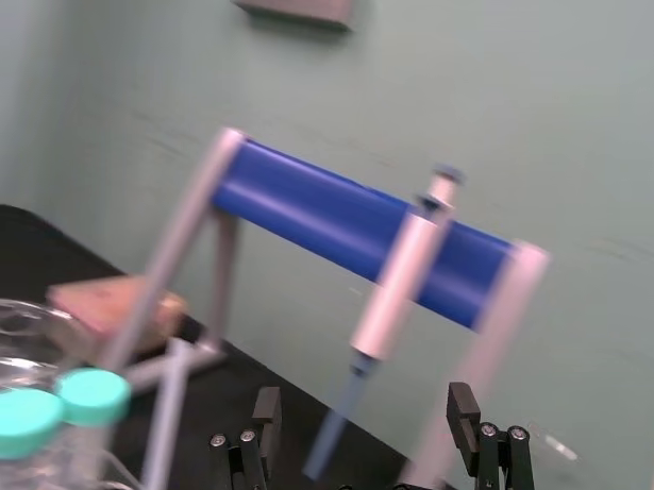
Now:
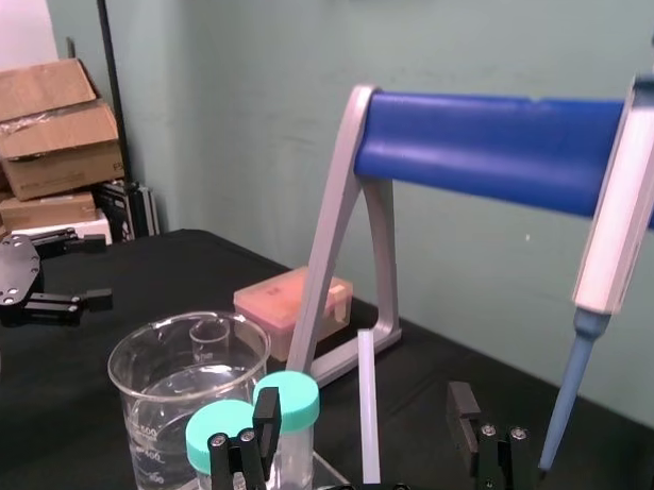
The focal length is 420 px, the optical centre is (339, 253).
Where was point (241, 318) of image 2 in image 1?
[62, 314]
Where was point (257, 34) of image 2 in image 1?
[150, 32]
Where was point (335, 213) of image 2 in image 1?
[183, 233]
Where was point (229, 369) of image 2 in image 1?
[32, 364]
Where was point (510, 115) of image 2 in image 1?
[343, 193]
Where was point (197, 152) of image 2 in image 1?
[45, 124]
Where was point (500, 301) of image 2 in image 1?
[321, 342]
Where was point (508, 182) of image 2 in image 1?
[331, 244]
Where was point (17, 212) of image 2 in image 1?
out of view
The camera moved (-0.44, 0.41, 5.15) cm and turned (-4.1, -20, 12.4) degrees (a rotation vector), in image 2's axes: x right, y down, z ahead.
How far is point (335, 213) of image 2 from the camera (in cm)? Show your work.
Same point in image 1: (183, 233)
Lens distortion: small
Corrected for the turn = (183, 233) rotated by (4.1, 20, -12.4) degrees = (331, 222)
Parallax in y = 222 − 213 = 9 px, too small to triangulate
Estimated depth ≈ 35.5 cm
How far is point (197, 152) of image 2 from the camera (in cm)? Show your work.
Same point in image 1: (45, 124)
Lens distortion: small
Corrected for the turn = (45, 124) rotated by (4.1, 20, -12.4) degrees = (203, 157)
Parallax in x = 203 − 197 = 6 px, too small to triangulate
Estimated depth ≈ 136.9 cm
